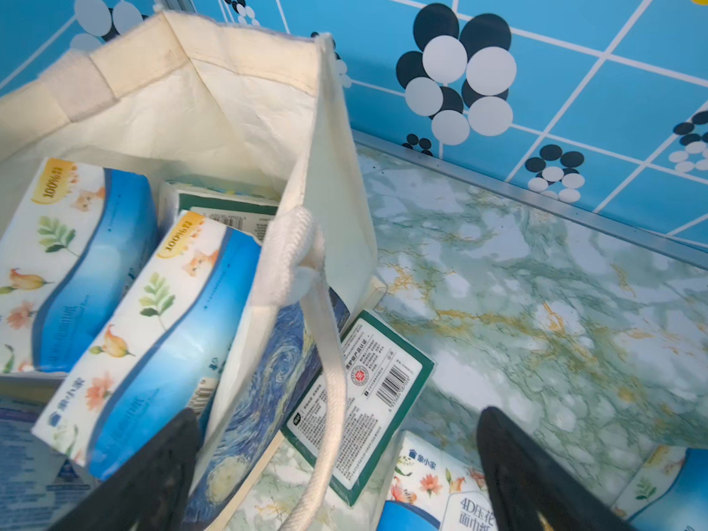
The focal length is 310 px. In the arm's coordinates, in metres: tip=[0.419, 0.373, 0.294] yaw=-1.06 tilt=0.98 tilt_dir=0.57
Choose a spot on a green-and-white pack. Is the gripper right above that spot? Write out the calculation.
Green-and-white pack: at (368, 396)
Where the gripper would land: (352, 433)
Offset right in the image ≈ 0.017 m
Offset up in the image ≈ 0.030 m
Image right, in the arm's axes = (cos(yaw), sin(yaw)) = (cos(-1.06), sin(-1.06)) = (0.489, -0.872)
Image up, in the arm's axes = (-sin(yaw), cos(yaw)) = (0.872, 0.489)
Move = offset right · image right + offset up · image up = 0.017 · (0.489, -0.872) + 0.030 · (0.872, 0.489) = (0.034, 0.000) m
Target = tip + move = (0.419, 0.373) + (0.034, 0.000) = (0.453, 0.373) m
Distance to move = √(0.034² + 0.000²) = 0.034 m
Lined up (within 0.02 m)? 0.034 ≥ 0.02, so no
